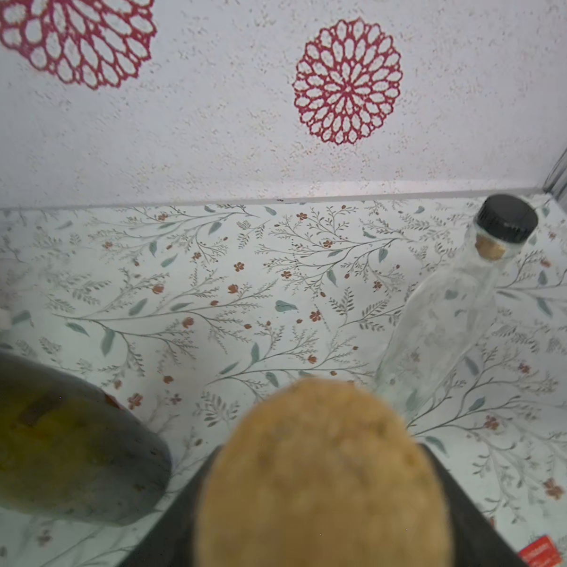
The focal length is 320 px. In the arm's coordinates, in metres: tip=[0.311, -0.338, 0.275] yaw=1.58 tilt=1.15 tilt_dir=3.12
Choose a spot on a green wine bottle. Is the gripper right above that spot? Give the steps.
Green wine bottle: at (4, 422)
Where the gripper would land: (306, 523)
Offset right in the image ~ -0.157 m
Offset up in the image ~ 0.027 m
Image right, in the arm's axes = (cos(yaw), sin(yaw)) = (cos(1.58), sin(1.58)) = (-0.009, 1.000)
Image up, in the arm's axes = (-sin(yaw), cos(yaw)) = (-1.000, -0.009)
Move = offset right * image right + offset up * image up = -0.157 * (-0.009, 1.000) + 0.027 * (-1.000, -0.009) = (-0.026, -0.157) m
New position = tip + move = (0.311, -0.338) + (-0.026, -0.157) = (0.285, -0.495) m
Length of the move = sqrt((-0.026)**2 + (-0.157)**2) = 0.159 m
Lined up (within 0.02 m)? 0.159 >= 0.02, so no
